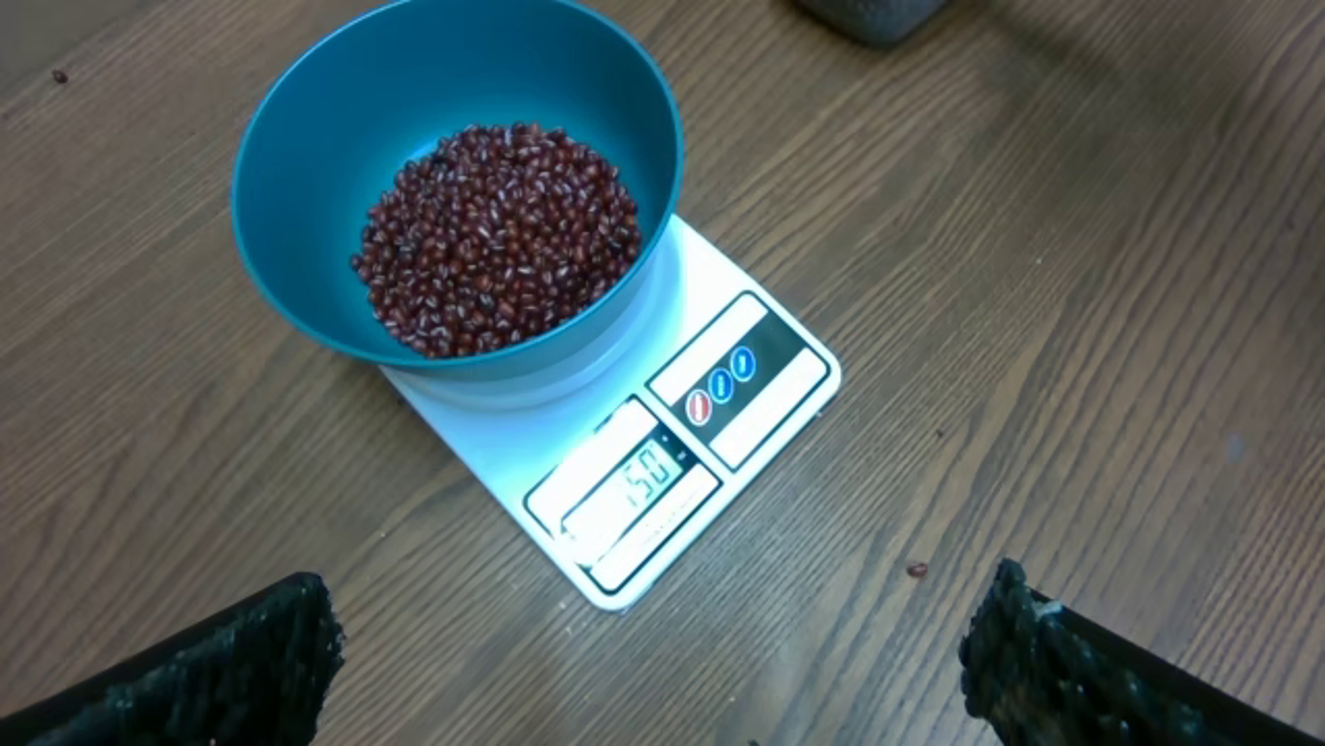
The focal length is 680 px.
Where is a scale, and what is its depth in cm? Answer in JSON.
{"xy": [767, 394], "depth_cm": 30.2}
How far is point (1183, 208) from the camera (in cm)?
34.9
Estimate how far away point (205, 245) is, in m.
0.357
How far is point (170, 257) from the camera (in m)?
0.355
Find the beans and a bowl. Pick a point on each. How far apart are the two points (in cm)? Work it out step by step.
Beans: pixel (499, 231), depth ≈ 28.0 cm
Bowl: pixel (313, 146), depth ≈ 27.9 cm
Offset in the image plane ≈ 8.6 cm
Depth offset = 28.0 - 27.9 = 0.1 cm
Distance = sqrt(offset in the image plane^2 + depth offset^2) = sqrt(8.6^2 + 0.1^2) = 8.6 cm
